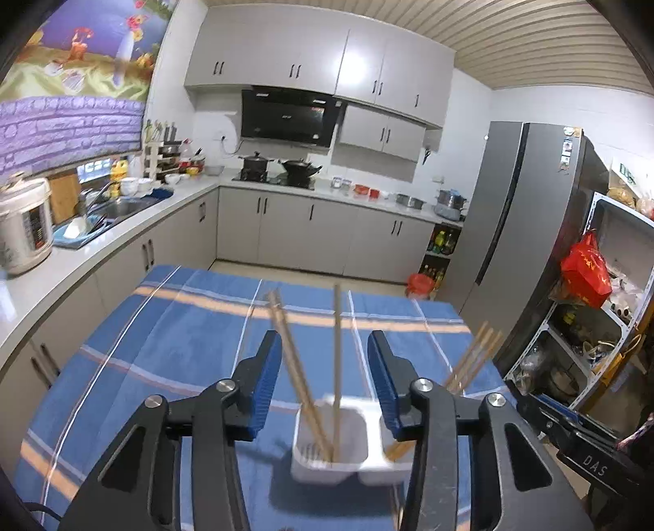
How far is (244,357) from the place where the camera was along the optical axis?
0.372m

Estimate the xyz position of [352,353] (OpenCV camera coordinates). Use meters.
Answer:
(0.047, 0.146, 0.432)

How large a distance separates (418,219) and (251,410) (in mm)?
2305

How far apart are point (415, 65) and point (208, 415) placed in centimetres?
259.9

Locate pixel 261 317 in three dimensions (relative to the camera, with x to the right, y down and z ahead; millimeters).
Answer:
(-124, 87, 471)

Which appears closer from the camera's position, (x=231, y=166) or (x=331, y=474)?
(x=331, y=474)

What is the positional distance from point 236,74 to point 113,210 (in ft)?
5.093

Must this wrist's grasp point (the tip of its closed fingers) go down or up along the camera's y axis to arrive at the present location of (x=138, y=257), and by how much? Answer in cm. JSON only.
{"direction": "up", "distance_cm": 9.6}

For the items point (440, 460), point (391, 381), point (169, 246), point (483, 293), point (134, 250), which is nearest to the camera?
point (440, 460)

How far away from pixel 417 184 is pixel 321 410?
270.6 centimetres

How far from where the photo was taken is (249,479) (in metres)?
0.202

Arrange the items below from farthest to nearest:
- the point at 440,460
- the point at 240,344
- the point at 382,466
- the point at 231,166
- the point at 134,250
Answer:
the point at 231,166 → the point at 134,250 → the point at 240,344 → the point at 382,466 → the point at 440,460

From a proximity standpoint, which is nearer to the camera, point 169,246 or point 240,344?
point 240,344

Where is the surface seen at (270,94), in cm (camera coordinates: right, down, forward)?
(-48.2, -155.6, 175.9)

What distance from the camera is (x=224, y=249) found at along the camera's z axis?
2.123 m

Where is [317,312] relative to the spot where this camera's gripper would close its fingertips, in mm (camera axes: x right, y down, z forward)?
(-18, 50, 393)

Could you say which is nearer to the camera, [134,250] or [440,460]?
[440,460]

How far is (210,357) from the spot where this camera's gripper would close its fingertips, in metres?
0.302

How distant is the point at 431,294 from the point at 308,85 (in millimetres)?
2207

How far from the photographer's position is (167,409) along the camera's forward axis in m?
0.062

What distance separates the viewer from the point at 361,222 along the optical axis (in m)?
2.113

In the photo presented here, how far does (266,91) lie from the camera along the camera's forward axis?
5.665 ft

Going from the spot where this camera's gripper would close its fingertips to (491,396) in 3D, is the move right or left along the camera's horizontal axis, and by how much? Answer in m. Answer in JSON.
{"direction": "right", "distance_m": 0.053}

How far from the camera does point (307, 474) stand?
7.71 inches

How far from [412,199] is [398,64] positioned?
1.370 m

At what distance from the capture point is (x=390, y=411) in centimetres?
7.0

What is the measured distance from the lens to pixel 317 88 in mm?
1686
